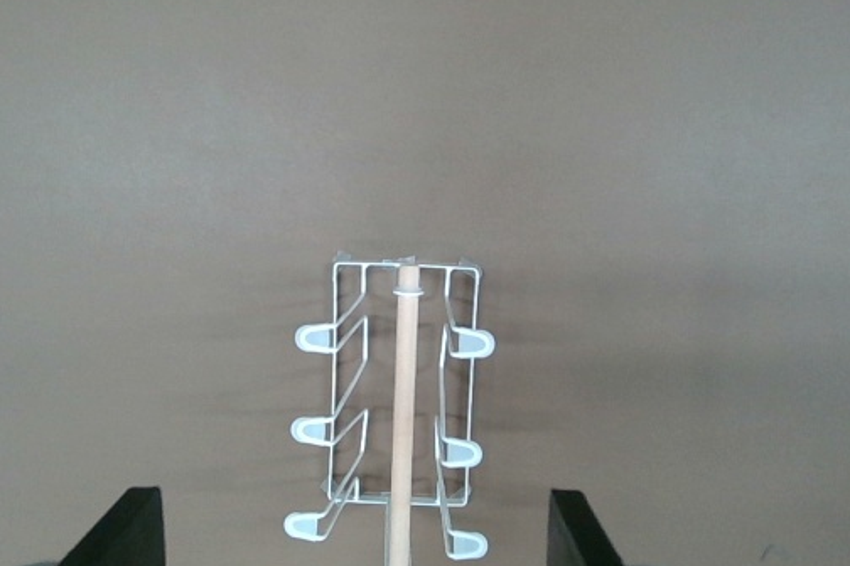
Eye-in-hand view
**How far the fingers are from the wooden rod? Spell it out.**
Eleven inches

